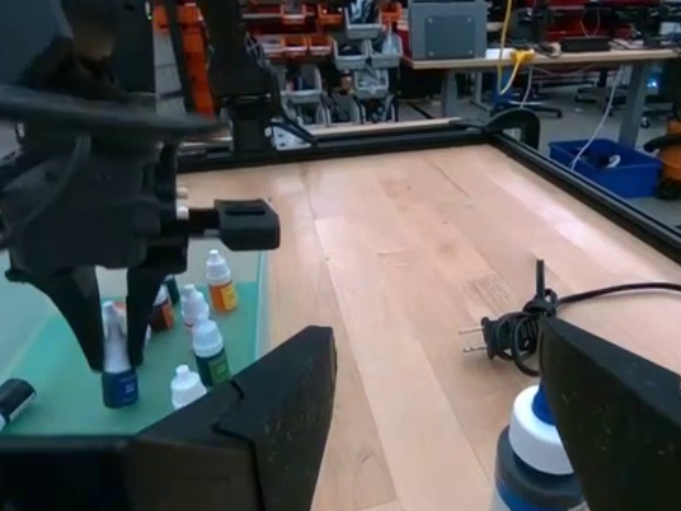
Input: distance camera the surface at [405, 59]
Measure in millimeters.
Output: 2122 millimeters
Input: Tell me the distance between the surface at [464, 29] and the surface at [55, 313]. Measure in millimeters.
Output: 2139 millimeters
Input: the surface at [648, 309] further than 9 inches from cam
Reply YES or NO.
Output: YES
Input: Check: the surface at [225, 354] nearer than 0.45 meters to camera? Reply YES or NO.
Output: YES
